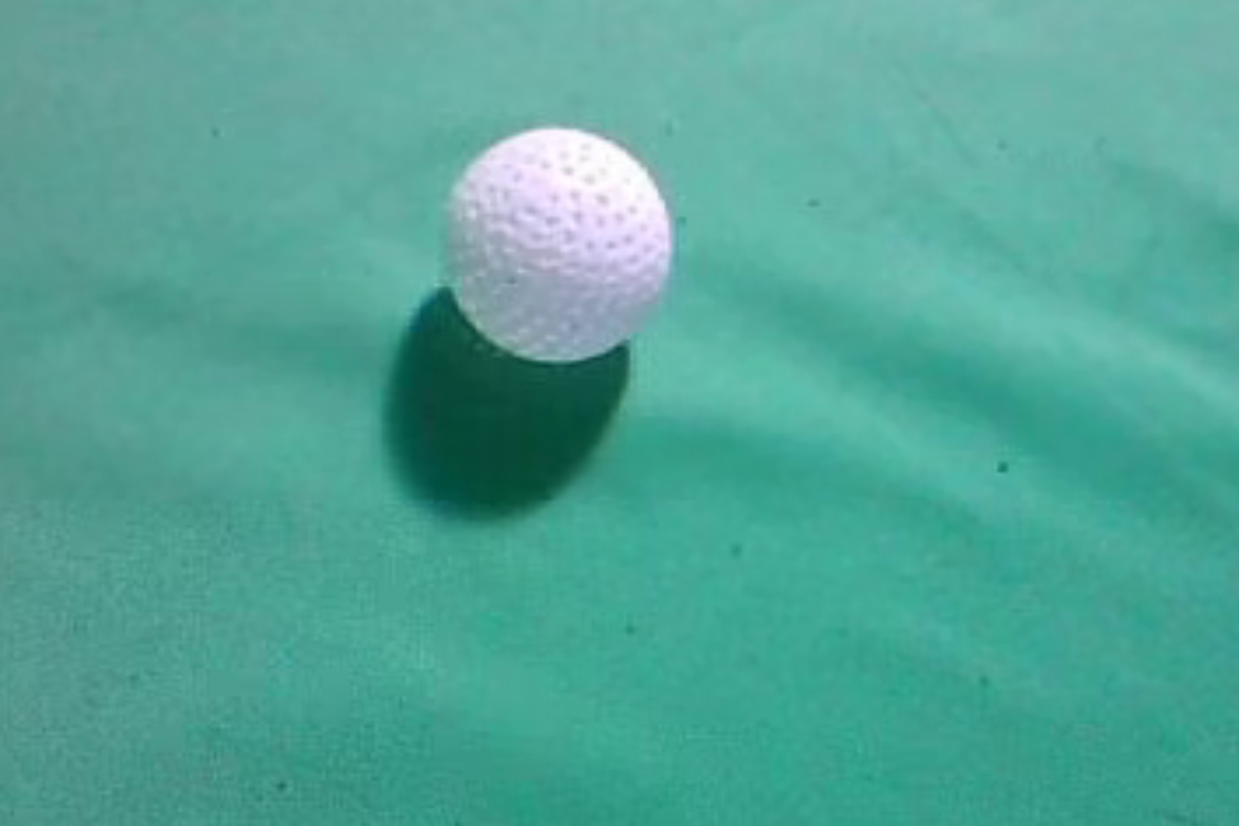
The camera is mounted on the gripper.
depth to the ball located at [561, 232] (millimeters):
258
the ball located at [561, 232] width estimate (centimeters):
3.4
